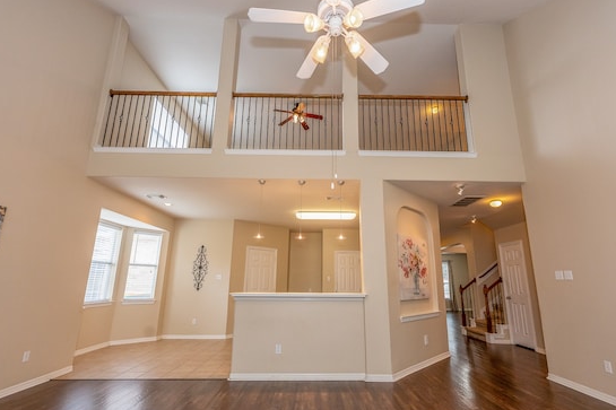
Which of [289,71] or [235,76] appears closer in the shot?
[235,76]

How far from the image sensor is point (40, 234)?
12.1 ft

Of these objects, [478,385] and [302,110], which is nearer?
[478,385]

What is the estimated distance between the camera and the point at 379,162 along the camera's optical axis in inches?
170

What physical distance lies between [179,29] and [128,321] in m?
5.69

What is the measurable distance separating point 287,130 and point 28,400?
19.7 ft

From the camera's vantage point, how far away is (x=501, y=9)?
4433 mm

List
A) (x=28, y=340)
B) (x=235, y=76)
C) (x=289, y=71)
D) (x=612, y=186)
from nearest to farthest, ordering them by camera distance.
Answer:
(x=612, y=186), (x=28, y=340), (x=235, y=76), (x=289, y=71)

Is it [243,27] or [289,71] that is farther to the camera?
[289,71]

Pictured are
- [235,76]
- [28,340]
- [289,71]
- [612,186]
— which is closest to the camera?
[612,186]

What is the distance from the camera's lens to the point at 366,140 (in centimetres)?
735

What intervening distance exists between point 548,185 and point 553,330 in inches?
74.6

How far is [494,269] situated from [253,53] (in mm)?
7138

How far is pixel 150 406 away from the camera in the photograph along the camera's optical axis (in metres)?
2.99

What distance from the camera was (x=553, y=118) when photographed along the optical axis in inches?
149

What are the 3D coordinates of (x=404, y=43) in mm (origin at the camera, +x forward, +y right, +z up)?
(5339, 1757, 2932)

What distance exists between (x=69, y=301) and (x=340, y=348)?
3.75 meters

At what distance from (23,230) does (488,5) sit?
6.90 meters

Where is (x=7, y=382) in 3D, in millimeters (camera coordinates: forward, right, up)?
(3288, -3262, -1935)

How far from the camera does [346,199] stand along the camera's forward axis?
5280mm

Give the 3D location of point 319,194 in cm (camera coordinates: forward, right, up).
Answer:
(504, 20, 17)

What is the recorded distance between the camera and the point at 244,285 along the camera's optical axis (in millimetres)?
7088

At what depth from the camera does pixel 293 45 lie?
5.46 metres
